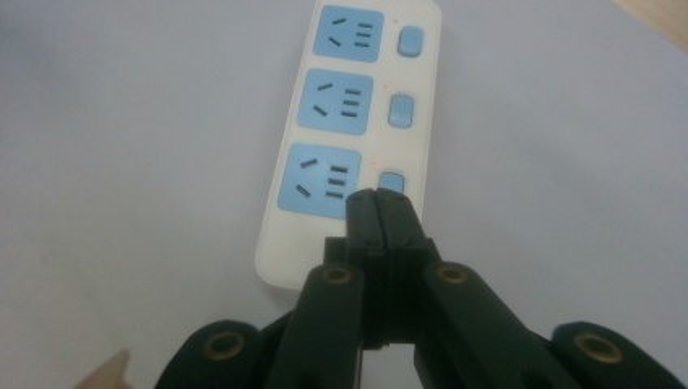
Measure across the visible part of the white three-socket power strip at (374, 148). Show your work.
Real size: about 7.0 cm
Opposite edges: (286, 127), (425, 160)
Size in pixels = sqrt((425 - 286)^2 + (160 - 127)^2) = 143 px
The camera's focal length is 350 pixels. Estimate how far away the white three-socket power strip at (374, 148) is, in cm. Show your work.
Distance from the camera = focal length * real size / size in pixels = 350 * 7.0 / 143 = 17.1 cm
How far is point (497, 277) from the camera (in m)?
0.183
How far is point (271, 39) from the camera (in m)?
0.222
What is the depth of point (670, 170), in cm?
20.1
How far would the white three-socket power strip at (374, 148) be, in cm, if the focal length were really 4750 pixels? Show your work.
Distance from the camera = focal length * real size / size in pixels = 4750 * 7.0 / 143 = 232.5 cm
